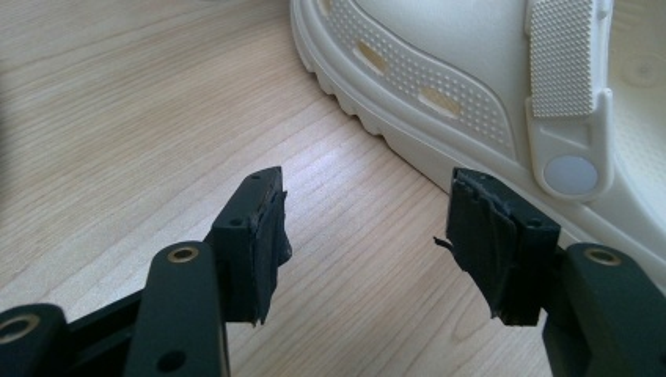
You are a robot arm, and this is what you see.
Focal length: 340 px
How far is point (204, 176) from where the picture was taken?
15.4 cm.

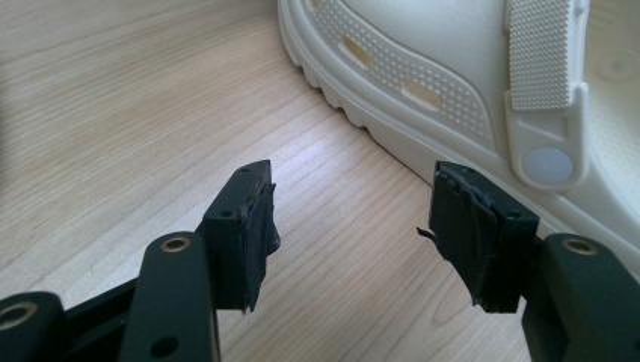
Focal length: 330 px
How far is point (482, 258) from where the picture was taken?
7.7 cm.

